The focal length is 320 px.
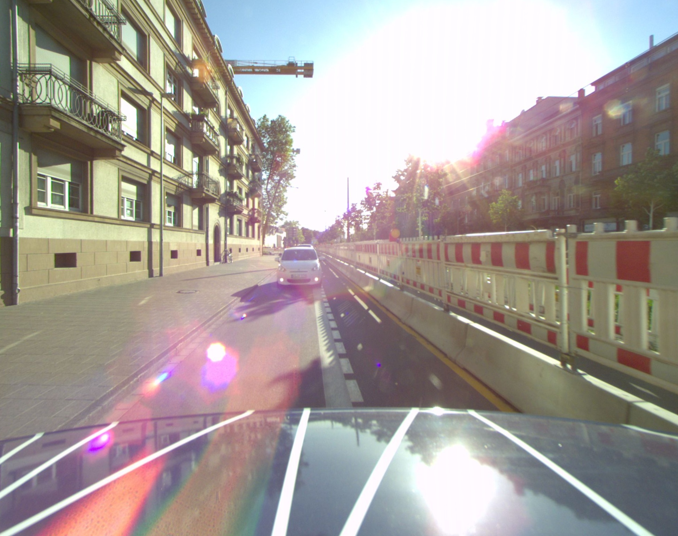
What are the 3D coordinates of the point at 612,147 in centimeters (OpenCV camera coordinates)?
(2583, -1163, 3289)

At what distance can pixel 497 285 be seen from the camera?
3.49m

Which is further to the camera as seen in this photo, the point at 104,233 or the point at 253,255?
the point at 253,255

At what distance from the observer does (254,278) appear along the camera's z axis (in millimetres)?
14894

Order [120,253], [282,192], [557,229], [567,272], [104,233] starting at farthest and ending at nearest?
[282,192] → [557,229] → [120,253] → [104,233] → [567,272]

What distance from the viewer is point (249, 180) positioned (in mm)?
33453

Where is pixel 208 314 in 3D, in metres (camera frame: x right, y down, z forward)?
(-3.16, 1.10, 7.41)

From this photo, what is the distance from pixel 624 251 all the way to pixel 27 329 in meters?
42.1

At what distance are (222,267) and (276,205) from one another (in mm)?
33847

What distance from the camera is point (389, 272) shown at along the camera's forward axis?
788 centimetres

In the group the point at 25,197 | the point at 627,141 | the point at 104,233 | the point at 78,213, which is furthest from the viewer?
the point at 627,141

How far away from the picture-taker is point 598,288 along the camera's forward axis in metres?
2.39

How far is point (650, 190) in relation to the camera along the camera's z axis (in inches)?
587

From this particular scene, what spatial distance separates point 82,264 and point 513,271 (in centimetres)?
1111

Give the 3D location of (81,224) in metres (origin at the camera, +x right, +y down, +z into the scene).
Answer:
(-7.89, -1.31, 8.91)

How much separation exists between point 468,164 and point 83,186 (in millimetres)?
74615

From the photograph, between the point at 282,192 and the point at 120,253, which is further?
the point at 282,192

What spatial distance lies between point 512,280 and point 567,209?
140 ft

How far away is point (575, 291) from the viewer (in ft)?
8.43

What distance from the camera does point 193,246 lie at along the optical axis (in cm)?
1801

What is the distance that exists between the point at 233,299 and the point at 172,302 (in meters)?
1.65

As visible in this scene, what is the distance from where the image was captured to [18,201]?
6807 mm

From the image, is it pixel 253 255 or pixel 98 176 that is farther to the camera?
pixel 253 255
